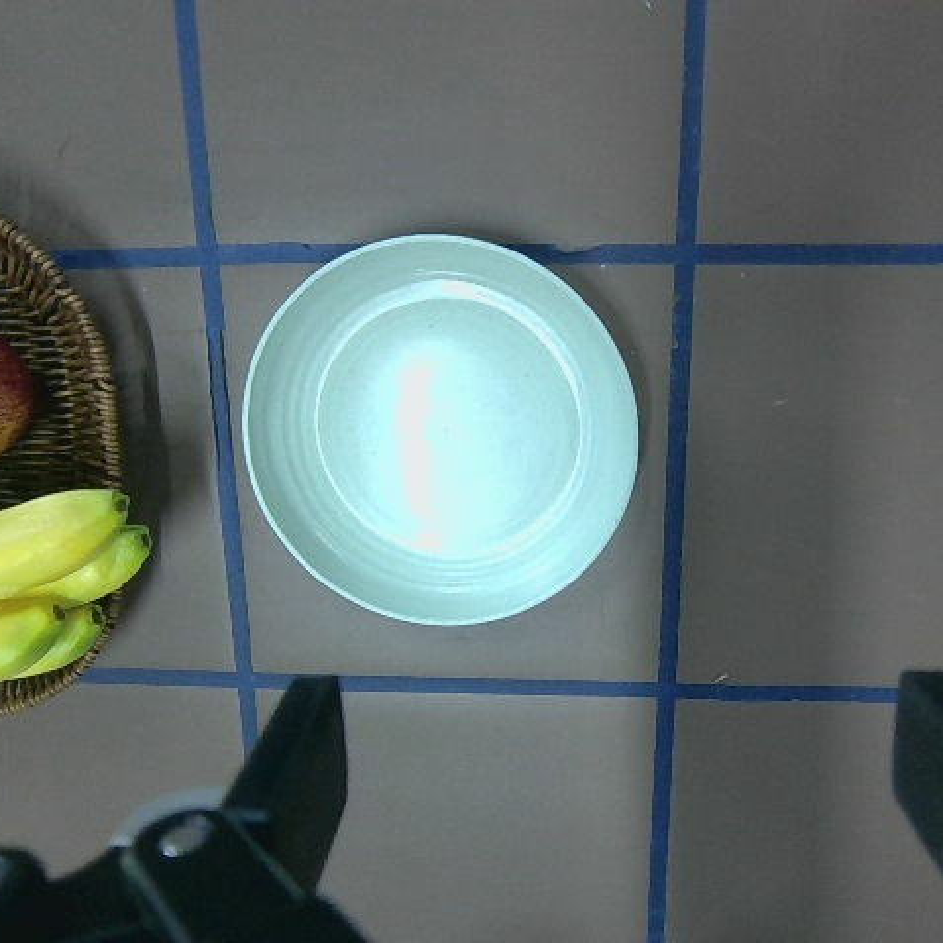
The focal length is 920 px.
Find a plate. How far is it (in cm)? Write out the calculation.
Position in the image: (443, 407)
Endpoints: (242, 429), (637, 429)
Apparent span = 637 - 242 = 395 px
True span ≈ 19.7 cm
Distance = focal length · true span / apparent span = 920 · 19.7 / 395 = 45.9 cm
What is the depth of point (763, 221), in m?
0.444
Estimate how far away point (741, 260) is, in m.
0.449
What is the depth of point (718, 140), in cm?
43.6
